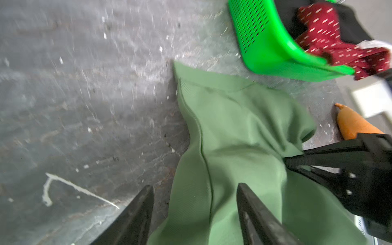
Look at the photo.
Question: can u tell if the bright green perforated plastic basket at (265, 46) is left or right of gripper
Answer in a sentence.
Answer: The side of the gripper that the bright green perforated plastic basket at (265, 46) is on is the right.

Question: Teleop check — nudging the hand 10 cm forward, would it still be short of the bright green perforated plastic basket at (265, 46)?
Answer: yes

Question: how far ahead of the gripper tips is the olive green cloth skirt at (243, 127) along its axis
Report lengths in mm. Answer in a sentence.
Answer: Moving straight along its axis, the tool tip reaches the level of the olive green cloth skirt at (243, 127) after 109 mm.

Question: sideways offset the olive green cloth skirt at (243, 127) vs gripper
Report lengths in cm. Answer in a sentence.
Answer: With respect to the gripper tips, the lateral displacement of the olive green cloth skirt at (243, 127) is 7.0 cm right.

